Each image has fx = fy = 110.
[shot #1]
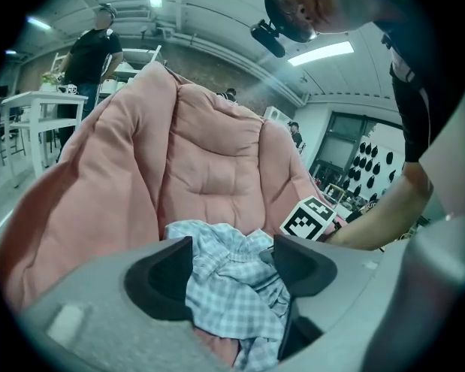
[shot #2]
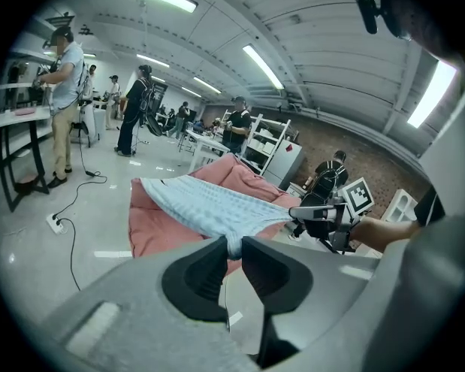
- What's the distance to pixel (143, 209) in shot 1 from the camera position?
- 0.144 meters
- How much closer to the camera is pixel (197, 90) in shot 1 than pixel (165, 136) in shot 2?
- 3.667 meters
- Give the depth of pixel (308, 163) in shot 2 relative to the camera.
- 2.477 meters
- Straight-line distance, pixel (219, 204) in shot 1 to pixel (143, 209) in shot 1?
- 0.233 meters
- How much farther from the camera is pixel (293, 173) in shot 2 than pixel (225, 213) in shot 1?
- 2.240 meters
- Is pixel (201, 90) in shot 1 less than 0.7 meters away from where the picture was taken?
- yes
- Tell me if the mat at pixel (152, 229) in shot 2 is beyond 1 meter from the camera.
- no
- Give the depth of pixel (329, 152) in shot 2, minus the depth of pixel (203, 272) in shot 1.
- 1.911 meters
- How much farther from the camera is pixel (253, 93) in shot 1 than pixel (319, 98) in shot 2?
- 0.554 meters
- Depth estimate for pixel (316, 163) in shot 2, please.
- 2.329 meters
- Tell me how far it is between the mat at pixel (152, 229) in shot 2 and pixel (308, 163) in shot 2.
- 3.123 meters
